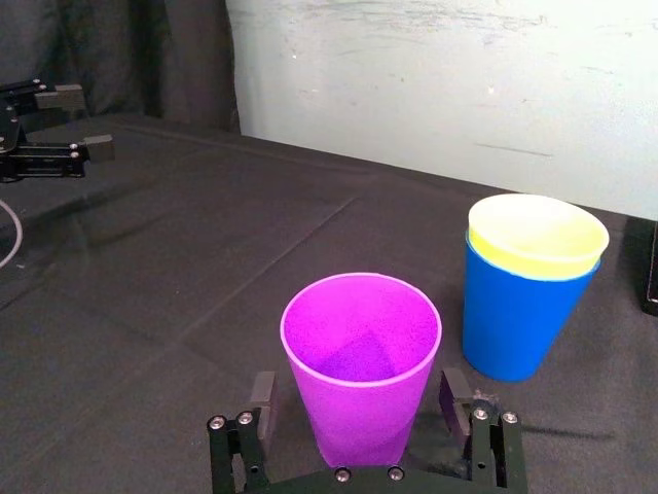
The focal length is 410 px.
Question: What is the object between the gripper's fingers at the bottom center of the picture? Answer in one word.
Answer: Cup

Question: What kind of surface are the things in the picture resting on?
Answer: A dark cloth-covered surface

Question: Depth reading at the blue cup @ 519,320? Report lengths in meters. Leave out the unit.
Answer: 0.199

Question: How far does pixel 421,231 lie from the point of view of this shot? Report lengths in meters. Leave out the unit.
Answer: 0.373

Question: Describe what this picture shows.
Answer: A black gripper is positioned around a purple cup, with a yellow cup stacked inside a blue cup to the right and part of another gripper at the left edge.

